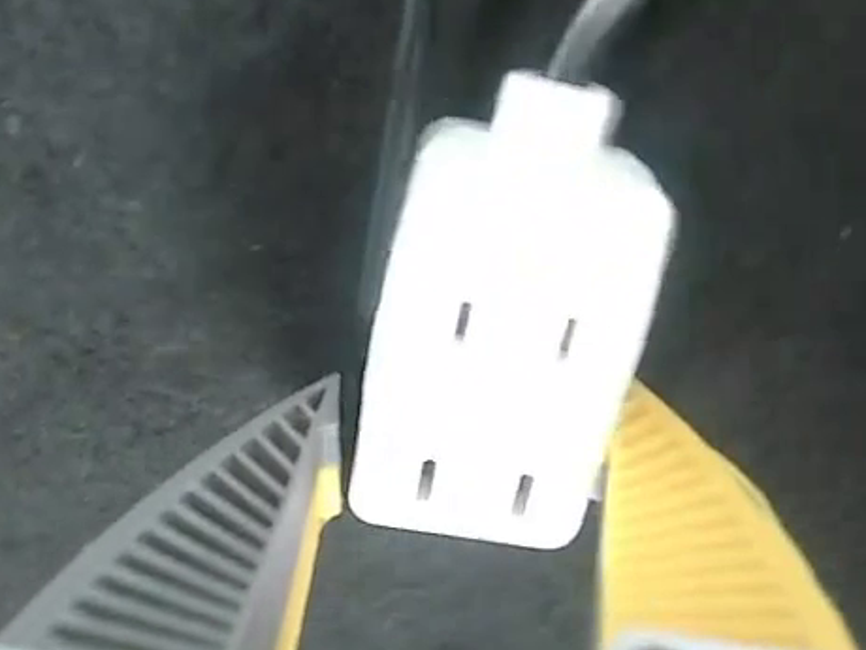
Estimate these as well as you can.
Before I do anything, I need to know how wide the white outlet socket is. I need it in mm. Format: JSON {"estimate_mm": 29}
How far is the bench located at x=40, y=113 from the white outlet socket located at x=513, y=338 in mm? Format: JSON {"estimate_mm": 64}
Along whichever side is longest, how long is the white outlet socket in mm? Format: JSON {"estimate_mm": 55}
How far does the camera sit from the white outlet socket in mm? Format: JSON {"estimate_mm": 93}
